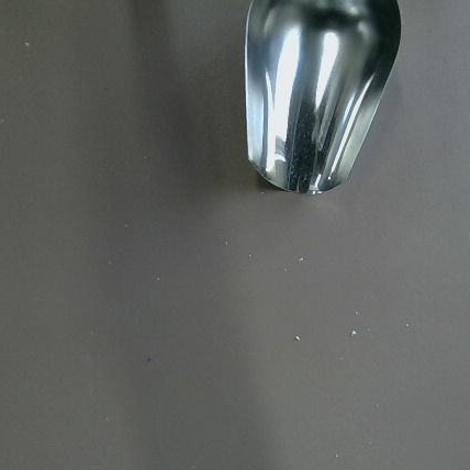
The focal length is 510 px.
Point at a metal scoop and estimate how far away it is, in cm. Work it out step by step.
Location: (321, 55)
Edge pixels: (246, 96), (380, 96)
Size in pixels = 380 - 246 = 134 px
Real size ~ 8.6 cm
Distance from the camera = focal length * real size / size in pixels = 510 * 8.6 / 134 = 32.7 cm
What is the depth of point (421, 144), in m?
0.351
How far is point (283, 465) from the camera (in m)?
0.356
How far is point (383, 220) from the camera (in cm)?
35.2
